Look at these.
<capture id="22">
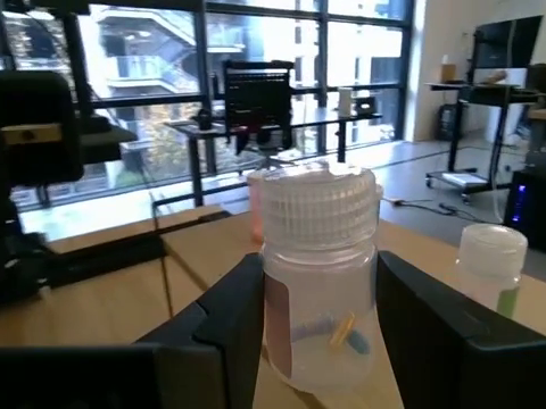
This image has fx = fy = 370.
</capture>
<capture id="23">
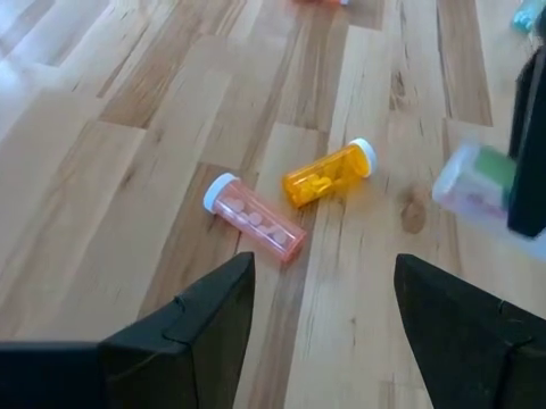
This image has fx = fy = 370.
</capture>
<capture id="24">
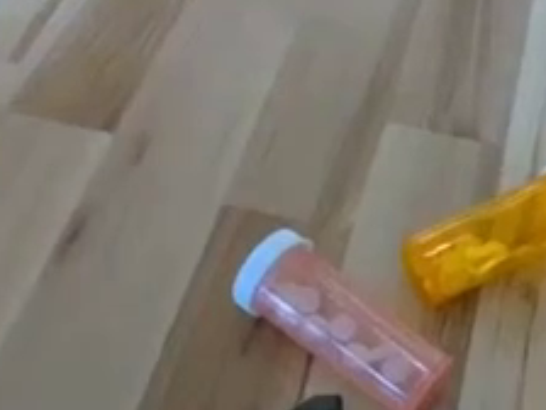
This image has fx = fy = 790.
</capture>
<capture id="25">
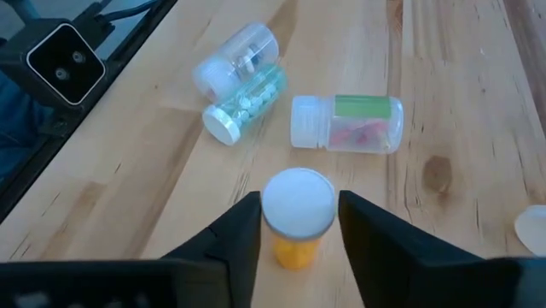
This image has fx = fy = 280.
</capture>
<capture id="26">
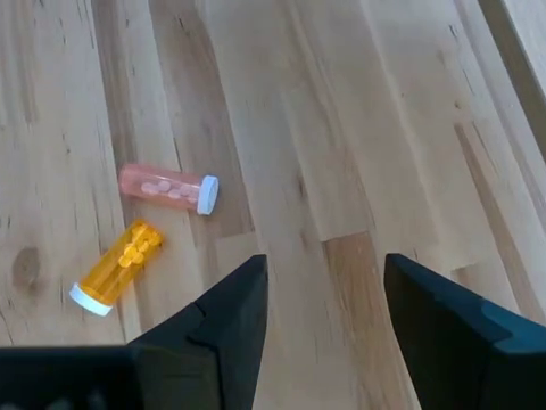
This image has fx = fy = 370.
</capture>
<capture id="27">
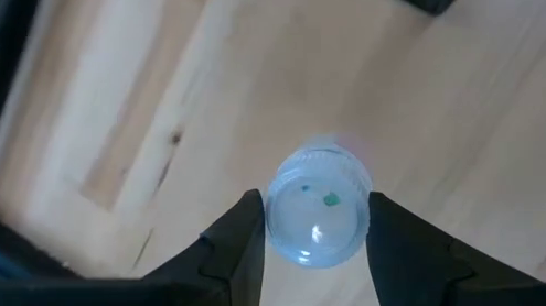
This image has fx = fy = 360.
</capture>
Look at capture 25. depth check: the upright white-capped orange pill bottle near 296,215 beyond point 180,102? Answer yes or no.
No

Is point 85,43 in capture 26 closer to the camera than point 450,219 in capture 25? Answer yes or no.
No

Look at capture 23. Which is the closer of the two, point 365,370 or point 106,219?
Point 365,370

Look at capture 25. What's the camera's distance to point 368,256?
3.2 inches

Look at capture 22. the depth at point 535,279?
10.1 inches

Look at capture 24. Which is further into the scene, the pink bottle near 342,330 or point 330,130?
Point 330,130

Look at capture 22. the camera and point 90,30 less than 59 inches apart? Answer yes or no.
No

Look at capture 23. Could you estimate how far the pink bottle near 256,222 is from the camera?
9.0 inches

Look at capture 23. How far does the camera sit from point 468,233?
9.6 inches

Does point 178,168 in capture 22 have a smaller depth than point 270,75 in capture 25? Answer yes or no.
No

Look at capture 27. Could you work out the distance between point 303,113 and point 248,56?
1.7 inches

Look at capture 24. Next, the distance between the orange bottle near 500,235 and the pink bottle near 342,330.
2.4 inches

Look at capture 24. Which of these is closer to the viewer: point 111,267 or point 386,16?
Point 111,267

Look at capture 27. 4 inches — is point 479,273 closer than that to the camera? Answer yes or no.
Yes

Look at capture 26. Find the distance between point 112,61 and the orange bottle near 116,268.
6.3 inches

